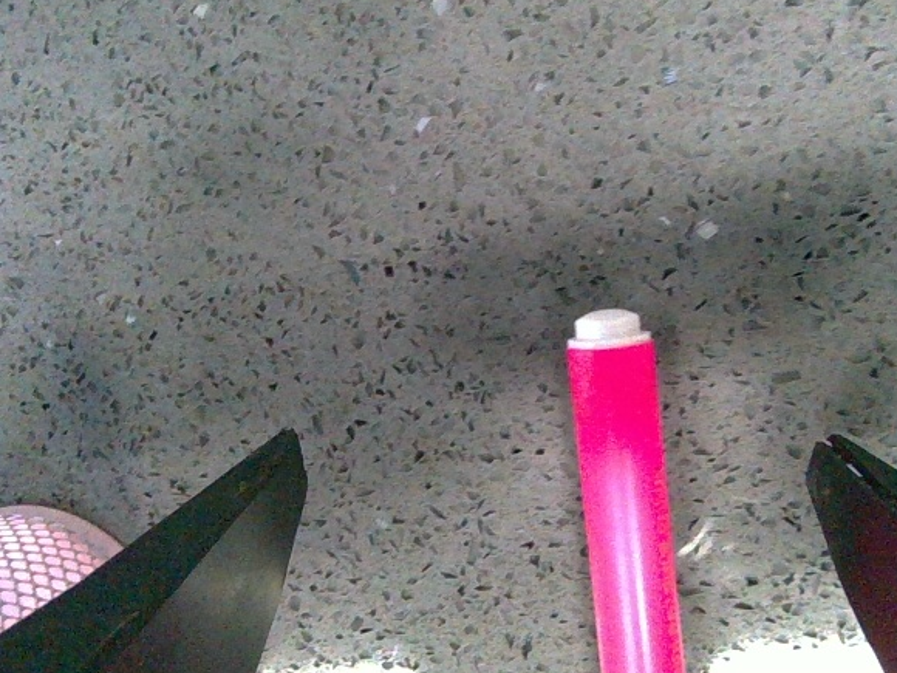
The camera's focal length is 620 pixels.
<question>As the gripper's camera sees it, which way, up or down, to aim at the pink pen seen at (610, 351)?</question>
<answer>up</answer>
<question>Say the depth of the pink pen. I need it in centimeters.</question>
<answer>10.6 centimeters</answer>
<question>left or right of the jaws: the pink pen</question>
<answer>right</answer>
